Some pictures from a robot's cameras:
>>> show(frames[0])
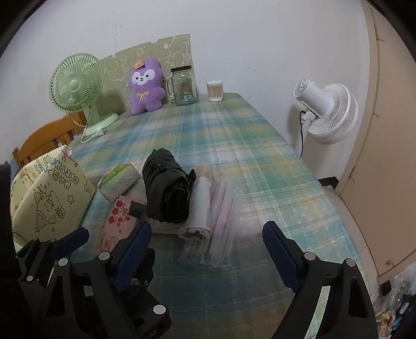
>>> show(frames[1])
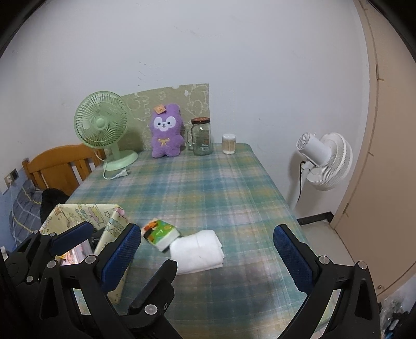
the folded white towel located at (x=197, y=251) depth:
25.5 cm
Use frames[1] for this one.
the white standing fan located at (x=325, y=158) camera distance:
56.5 cm
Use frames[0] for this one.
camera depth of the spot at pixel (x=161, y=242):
15.7 cm
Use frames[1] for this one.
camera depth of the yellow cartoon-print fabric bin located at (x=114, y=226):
22.2 cm
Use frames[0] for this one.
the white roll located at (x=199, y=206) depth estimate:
14.0 cm
